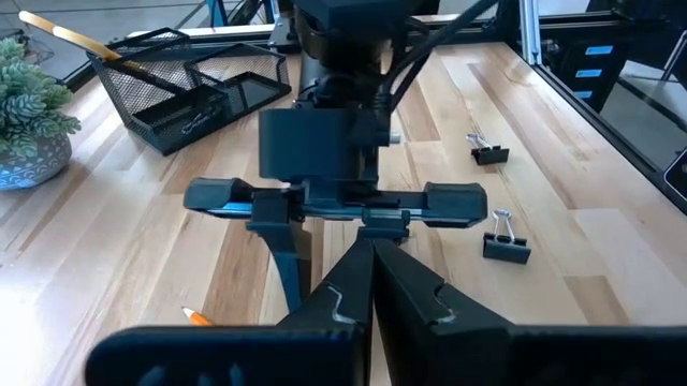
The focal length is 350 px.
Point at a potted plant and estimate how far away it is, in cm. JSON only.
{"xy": [37, 127], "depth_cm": 32.8}
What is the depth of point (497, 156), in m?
0.363
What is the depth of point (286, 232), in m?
0.198
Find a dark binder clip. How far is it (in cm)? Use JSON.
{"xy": [490, 154], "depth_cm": 36.2}
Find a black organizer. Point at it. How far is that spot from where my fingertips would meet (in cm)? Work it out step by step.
Where the fingertips would meet: pixel (378, 256), depth ≈ 11.0 cm
Black organizer: pixel (177, 103), depth ≈ 45.3 cm
Forward = object depth - fingertip depth = 45.3 - 11.0 = 34.3 cm
Right of the fingertips ≈ -23.0 cm
Down from the fingertips ≈ -14.1 cm
Total distance = √(forward² + right² + down²) = √(34.3² + (-23.0)² + (-14.1)²) = 43.6 cm
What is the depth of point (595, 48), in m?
0.617
